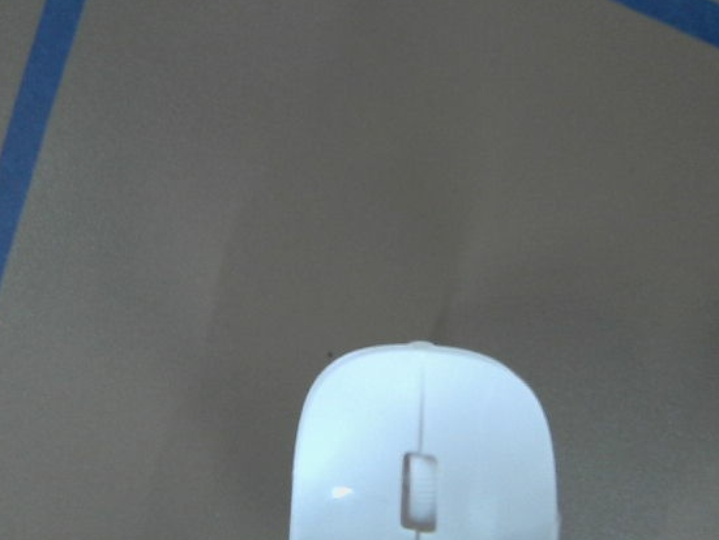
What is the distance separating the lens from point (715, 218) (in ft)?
0.579

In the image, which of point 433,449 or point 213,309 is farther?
point 213,309

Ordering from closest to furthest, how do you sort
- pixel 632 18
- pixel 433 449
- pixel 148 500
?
pixel 433 449 → pixel 632 18 → pixel 148 500

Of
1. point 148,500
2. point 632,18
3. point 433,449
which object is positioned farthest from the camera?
point 148,500

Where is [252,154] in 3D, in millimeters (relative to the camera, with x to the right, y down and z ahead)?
(-31, -34, 177)

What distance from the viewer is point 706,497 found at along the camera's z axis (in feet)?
0.638

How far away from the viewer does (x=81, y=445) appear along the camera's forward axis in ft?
0.631

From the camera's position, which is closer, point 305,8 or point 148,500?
point 305,8

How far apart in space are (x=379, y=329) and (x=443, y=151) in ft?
0.186

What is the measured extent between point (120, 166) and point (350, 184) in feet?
0.222

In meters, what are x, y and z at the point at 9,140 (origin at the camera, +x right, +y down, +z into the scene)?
(-0.103, -0.038, 0.178)

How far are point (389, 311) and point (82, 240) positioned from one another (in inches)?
3.74

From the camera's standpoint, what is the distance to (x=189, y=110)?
17.5cm

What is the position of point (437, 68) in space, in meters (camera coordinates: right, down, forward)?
(0.022, -0.057, 0.170)

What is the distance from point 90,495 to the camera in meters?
0.194

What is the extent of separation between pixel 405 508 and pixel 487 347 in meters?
0.078

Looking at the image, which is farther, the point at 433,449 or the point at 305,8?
the point at 305,8

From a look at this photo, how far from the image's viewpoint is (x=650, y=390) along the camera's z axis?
0.616 feet

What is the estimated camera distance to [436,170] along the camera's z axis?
0.176 metres

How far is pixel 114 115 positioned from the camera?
0.176 meters

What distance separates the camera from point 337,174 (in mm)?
177

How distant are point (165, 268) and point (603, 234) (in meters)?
0.131

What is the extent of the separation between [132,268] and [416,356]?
0.102 meters
